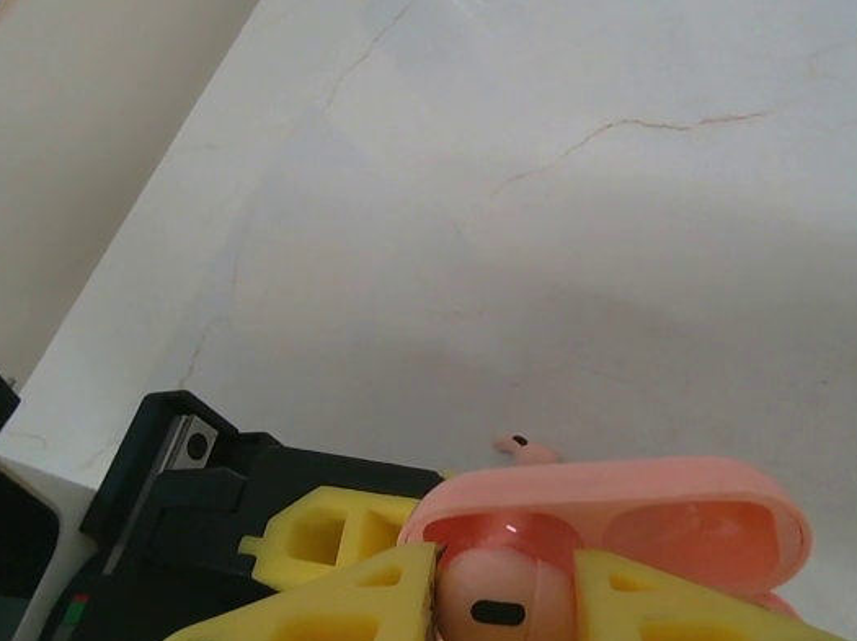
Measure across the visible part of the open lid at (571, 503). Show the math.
Real span ≈ 5.4 cm
Opposite edges: (441, 485), (811, 538)
Span in pixels = √((811 − 441)² + (538 − 485)²) = 374 px
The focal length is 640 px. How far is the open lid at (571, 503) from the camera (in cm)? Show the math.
Depth = focal length × real span / span in pixels = 640 × 5.4 / 374 = 9.2 cm
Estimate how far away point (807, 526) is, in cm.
8.9
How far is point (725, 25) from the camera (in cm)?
28.5
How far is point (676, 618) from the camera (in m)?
0.070
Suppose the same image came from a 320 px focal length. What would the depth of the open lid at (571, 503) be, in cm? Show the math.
Depth = focal length × real span / span in pixels = 320 × 5.4 / 374 = 4.6 cm
